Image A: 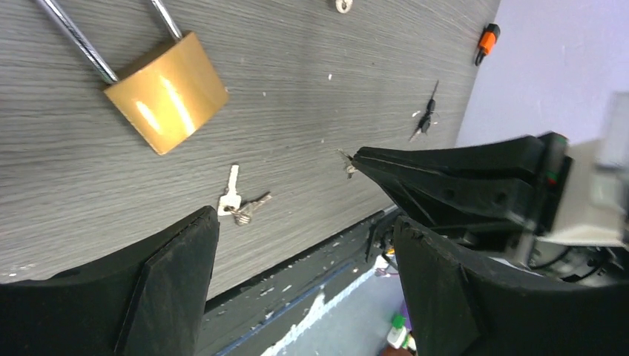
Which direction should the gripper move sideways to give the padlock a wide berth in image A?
right
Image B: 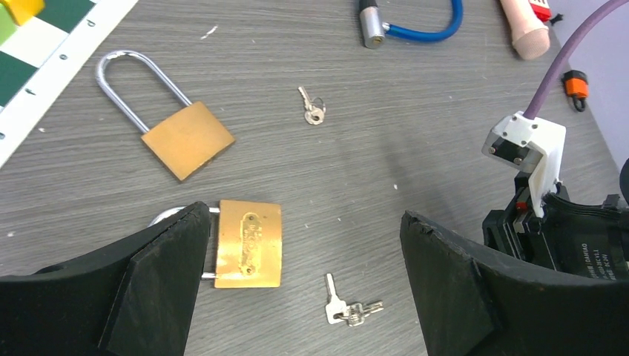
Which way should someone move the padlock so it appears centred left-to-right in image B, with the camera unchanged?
right
